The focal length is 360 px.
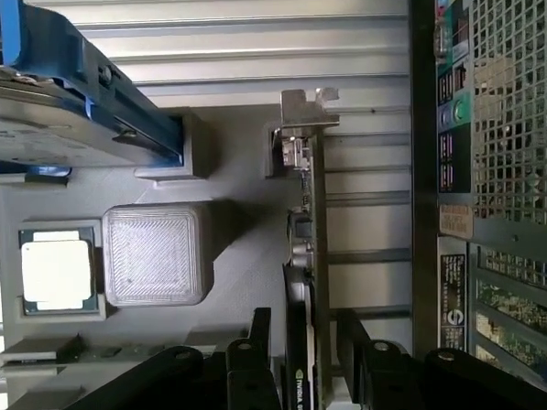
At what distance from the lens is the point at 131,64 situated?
0.24 m

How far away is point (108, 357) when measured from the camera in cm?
22.4

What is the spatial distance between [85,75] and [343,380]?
0.783ft

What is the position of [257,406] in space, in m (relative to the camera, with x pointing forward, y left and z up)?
(0.074, 0.003, -0.042)

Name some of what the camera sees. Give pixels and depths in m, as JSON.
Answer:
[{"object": "tray", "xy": [233, 249], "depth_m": 0.240}, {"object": "small square silver CPU chip", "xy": [57, 272], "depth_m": 0.225}, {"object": "gpu", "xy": [316, 249], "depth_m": 0.161}, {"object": "ribbed grey block", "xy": [156, 254], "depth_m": 0.097}, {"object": "silver hard drive", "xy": [40, 122], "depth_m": 0.120}]

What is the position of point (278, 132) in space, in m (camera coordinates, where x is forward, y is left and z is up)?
(0.195, -0.003, 0.039)

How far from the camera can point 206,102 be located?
0.798ft

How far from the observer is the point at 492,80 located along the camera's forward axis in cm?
16.8

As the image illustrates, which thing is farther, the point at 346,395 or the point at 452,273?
the point at 346,395

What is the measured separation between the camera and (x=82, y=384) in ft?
0.79

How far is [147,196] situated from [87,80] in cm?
14.7

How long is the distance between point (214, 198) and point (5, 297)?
0.16 meters

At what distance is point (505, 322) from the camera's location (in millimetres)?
222

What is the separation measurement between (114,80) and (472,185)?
0.569 ft

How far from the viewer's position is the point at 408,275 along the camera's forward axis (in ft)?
0.80

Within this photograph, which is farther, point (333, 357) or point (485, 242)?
point (333, 357)

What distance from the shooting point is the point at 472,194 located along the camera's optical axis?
0.614 feet

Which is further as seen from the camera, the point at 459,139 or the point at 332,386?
the point at 332,386
